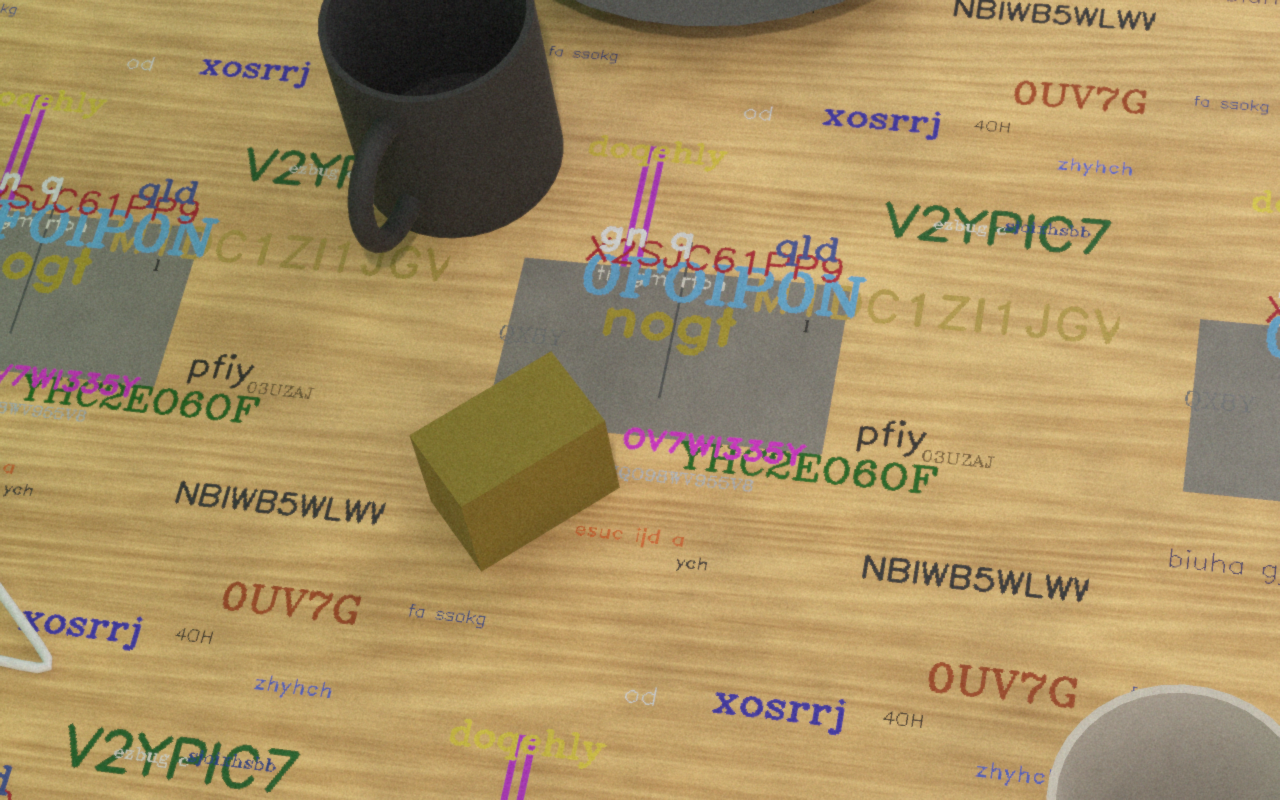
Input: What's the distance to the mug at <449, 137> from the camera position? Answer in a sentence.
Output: Measured from the camera, the mug at <449, 137> is 114.2 cm away.
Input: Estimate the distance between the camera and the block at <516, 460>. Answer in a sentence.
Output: The range from the camera to the block at <516, 460> is 108.1 cm.
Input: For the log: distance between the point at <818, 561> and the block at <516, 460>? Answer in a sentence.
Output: The actual distance between the point at <818, 561> and the block at <516, 460> is close to 12.0 cm.
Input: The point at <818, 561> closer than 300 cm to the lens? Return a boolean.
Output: true
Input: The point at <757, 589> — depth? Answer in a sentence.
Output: The estimated depth of the point at <757, 589> from the camera is 109.7 cm.
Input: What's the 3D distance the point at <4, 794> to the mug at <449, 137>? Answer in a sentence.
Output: A string stretched from the point at <4, 794> to the mug at <449, 137> would measure 29.9 cm.
